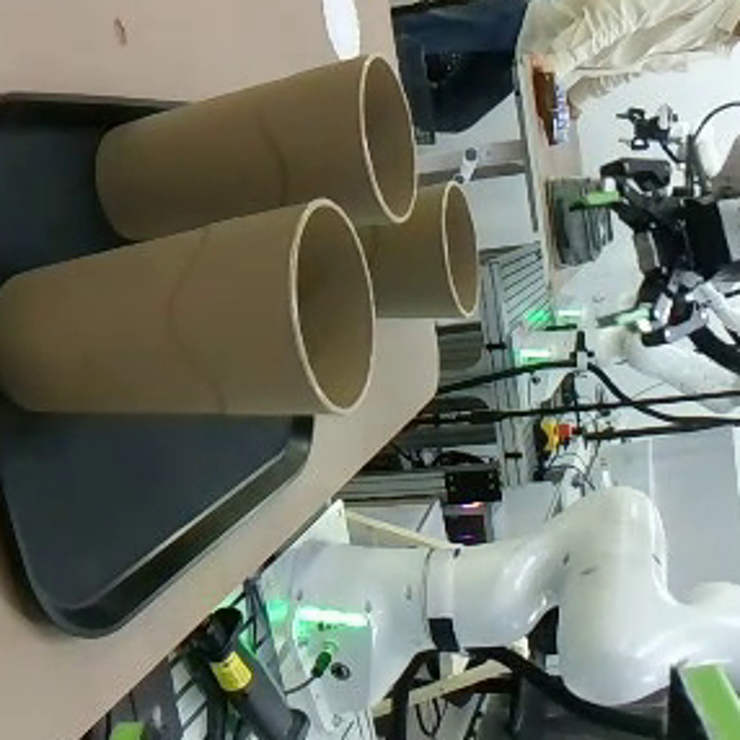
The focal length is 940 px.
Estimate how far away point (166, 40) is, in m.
0.57
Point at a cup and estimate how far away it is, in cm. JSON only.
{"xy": [322, 133], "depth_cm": 42.5}
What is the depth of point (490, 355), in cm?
253.5
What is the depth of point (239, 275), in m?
0.34
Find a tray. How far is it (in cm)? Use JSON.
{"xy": [115, 503], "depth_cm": 48.3}
